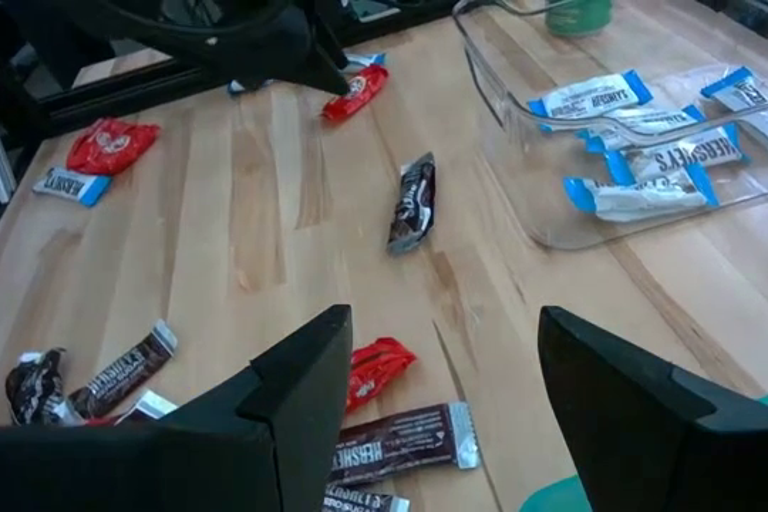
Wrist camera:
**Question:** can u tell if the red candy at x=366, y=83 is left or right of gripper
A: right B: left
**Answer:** B

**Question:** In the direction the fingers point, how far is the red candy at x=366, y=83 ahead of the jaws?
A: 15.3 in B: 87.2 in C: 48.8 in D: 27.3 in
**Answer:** A

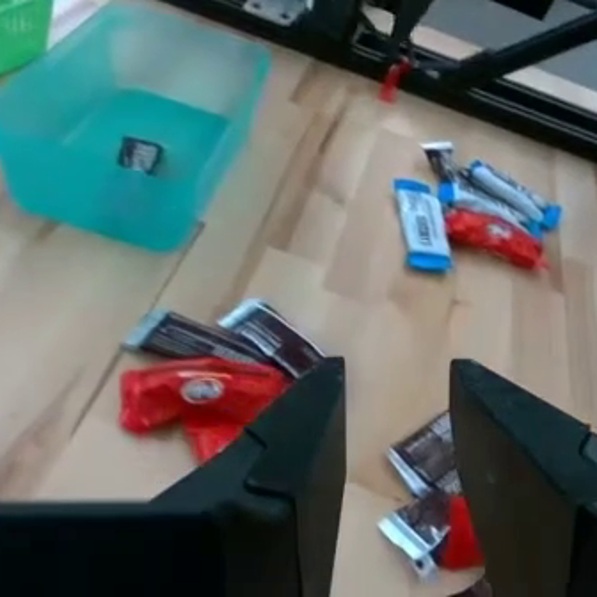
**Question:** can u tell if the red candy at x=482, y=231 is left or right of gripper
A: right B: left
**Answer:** A

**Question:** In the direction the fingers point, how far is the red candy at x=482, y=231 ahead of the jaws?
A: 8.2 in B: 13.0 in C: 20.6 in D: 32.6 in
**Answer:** B

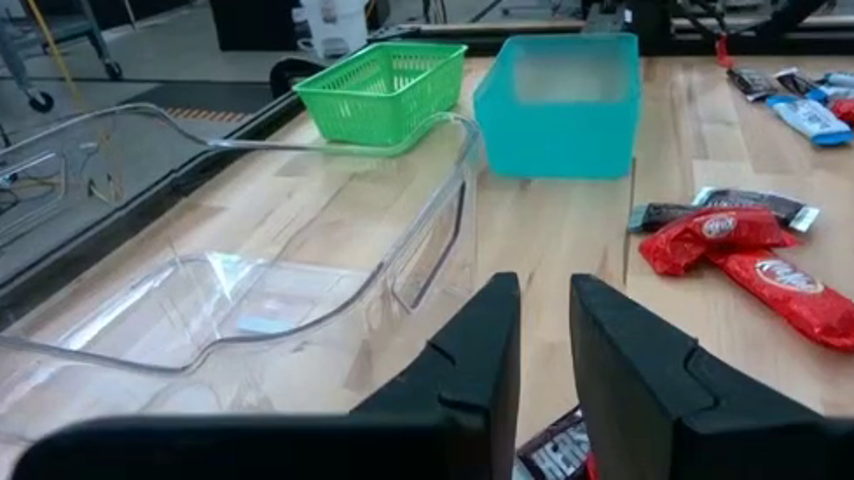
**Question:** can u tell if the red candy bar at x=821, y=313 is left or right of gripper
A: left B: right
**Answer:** B

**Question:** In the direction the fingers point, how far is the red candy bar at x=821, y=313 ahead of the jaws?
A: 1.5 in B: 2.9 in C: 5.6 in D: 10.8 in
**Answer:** C

